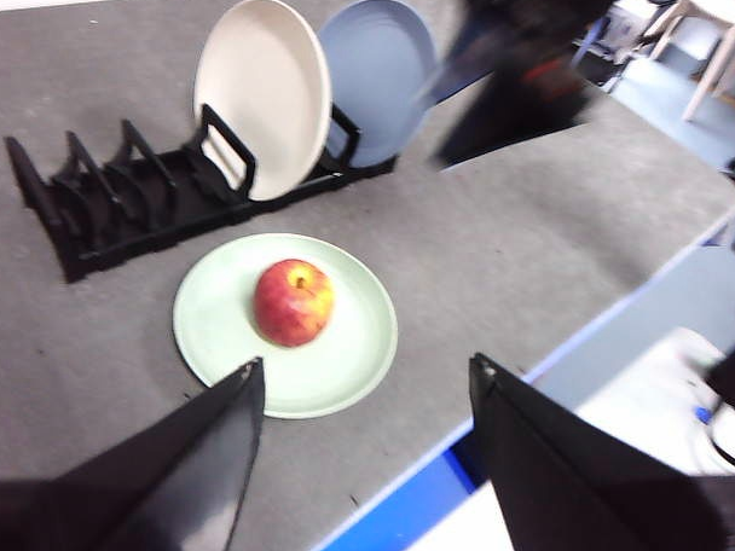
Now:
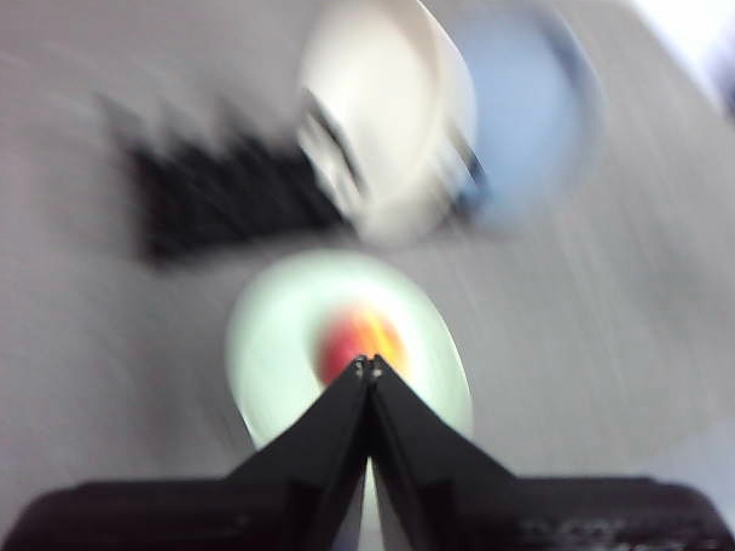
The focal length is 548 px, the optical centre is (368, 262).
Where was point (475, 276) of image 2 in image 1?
[374, 216]
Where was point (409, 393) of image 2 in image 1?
on the gripper
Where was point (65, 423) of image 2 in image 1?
[26, 429]
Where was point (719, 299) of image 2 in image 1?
[580, 188]
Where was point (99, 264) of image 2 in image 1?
[15, 284]
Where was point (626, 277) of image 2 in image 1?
[501, 188]
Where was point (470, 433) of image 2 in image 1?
[405, 341]
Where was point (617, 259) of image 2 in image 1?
[489, 176]
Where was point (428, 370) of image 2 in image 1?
[354, 299]
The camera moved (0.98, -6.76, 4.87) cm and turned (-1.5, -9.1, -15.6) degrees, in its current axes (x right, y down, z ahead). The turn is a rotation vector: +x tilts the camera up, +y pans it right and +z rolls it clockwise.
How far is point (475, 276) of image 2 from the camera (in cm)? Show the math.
Same point in image 1: (374, 216)
Lens distortion: small
Corrected for the turn = (374, 216) rotated by (1.5, 9.1, 15.6) degrees = (475, 216)
Parallax in y = 216 - 276 = -60 px
Pixels from centre = 216 - 262 = -46 px
Depth = (focal length × move down - pixels from centre × move ahead) / parallax = (548 × (-6.76) - (-46) × 4.87) / (-60) = (-3704.48 - (-224.02)) / (-60) = -3480.46 / (-60) = 58.0 cm
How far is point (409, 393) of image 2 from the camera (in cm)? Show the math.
Same point in image 1: it moves with the camera, so can't triangulate
Depth by eye ≈ 10.7 cm
